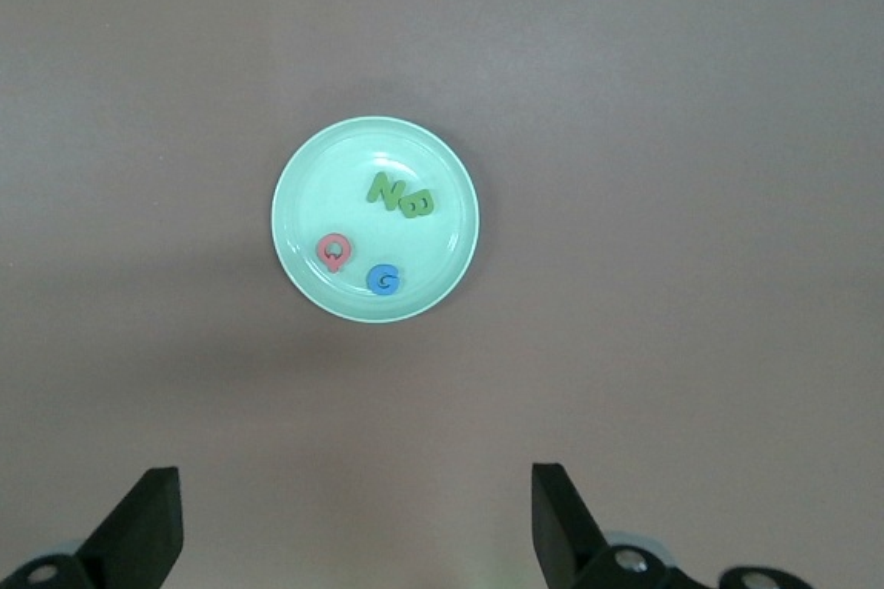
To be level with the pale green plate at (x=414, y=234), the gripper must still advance 43 cm.
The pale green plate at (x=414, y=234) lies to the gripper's right.
